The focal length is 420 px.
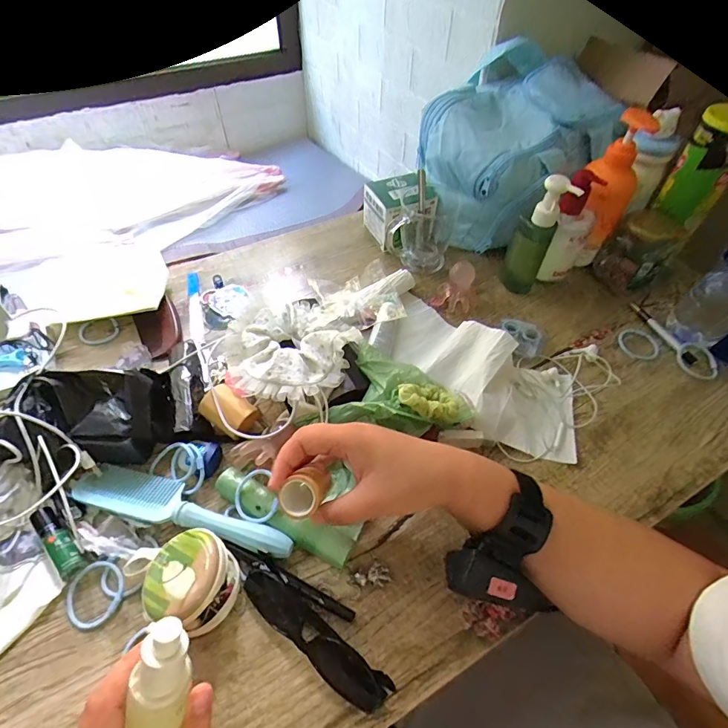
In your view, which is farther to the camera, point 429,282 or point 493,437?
point 429,282

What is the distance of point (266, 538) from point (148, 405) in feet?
0.59

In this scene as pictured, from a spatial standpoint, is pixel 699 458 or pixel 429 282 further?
pixel 429 282

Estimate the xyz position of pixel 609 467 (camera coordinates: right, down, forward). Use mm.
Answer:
(259, 109, 446)

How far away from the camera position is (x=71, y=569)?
0.36 m

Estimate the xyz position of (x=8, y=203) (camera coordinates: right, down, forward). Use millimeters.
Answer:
(-736, -331, 873)

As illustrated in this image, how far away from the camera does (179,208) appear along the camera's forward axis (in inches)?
37.51

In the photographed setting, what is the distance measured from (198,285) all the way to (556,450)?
507 millimetres

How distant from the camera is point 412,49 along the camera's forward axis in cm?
77.0

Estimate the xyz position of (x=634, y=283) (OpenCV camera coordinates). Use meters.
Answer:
(0.377, -0.113, 0.589)

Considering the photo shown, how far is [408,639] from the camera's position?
13.71 inches

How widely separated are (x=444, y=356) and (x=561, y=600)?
27.0cm

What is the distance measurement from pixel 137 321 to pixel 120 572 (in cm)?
30.9

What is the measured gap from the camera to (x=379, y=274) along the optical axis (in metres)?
0.54

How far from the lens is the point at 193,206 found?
970 mm

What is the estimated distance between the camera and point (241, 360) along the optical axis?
45.7cm

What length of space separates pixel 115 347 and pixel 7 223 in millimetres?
596

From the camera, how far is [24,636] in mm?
343

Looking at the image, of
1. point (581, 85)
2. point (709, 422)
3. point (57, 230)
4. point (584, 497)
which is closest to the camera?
point (584, 497)

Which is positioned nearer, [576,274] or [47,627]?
[47,627]

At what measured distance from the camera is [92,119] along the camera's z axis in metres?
0.99

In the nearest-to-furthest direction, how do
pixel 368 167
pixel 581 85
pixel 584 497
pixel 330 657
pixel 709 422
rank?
pixel 330 657 < pixel 584 497 < pixel 709 422 < pixel 581 85 < pixel 368 167

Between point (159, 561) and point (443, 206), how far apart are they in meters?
0.55
